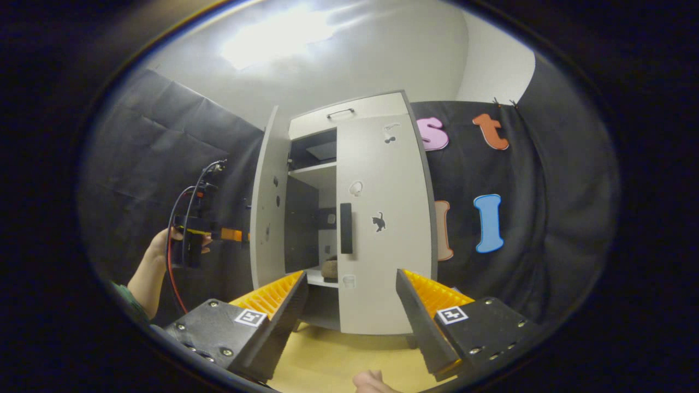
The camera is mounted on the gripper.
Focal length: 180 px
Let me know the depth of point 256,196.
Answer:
I'd estimate 46.2 cm.
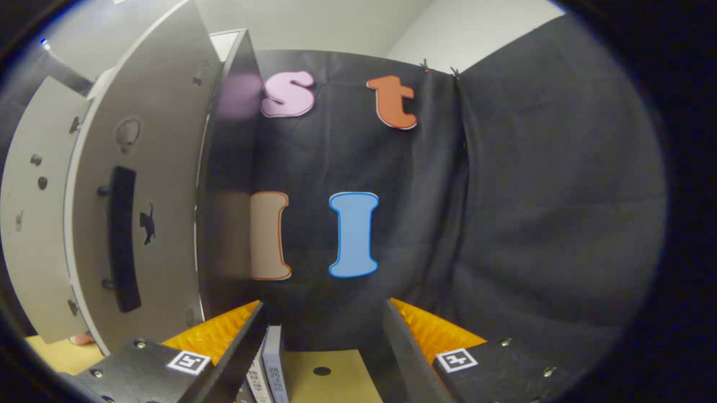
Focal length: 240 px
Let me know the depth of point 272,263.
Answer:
I'd estimate 66.7 cm.
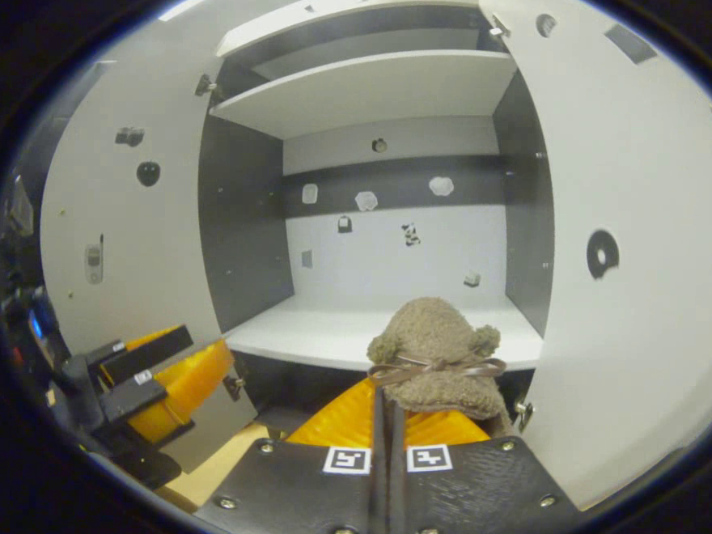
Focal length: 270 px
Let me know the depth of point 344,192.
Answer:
I'd estimate 55.0 cm.
